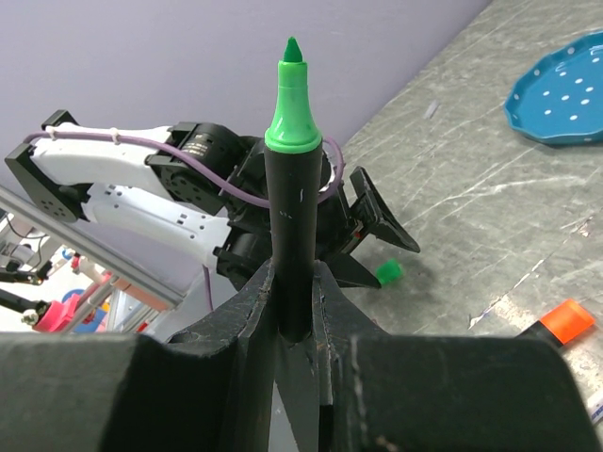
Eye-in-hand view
To grasp the orange cap at (568, 320), the gripper must open about 33 millimeters.
Between the orange cap at (568, 320) and the green marker at (294, 138), the one that lies farther from the camera is the orange cap.
